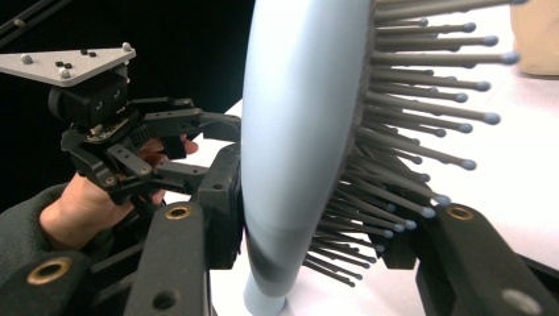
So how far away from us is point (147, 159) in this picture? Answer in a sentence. The estimated depth of point (147, 159) from the camera is 27.0 cm.
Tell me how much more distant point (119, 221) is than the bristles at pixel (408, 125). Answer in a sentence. The front-to-back separation from the bristles at pixel (408, 125) back to point (119, 221) is 21.6 cm.
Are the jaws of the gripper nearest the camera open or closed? They are open, with a gap between the left and right jaws.
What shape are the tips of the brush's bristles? The tips are small and rounded, like little balls.
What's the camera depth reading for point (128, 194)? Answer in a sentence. From where the picture was taken, point (128, 194) is about 19.8 cm away.
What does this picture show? A light blue hairbrush with ball-tipped bristles is seen up close between black gripper jaws above a white surface, with a hand holding another black device at the left.
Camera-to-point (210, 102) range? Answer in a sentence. From the look of it, point (210, 102) is 119.0 cm from the camera.
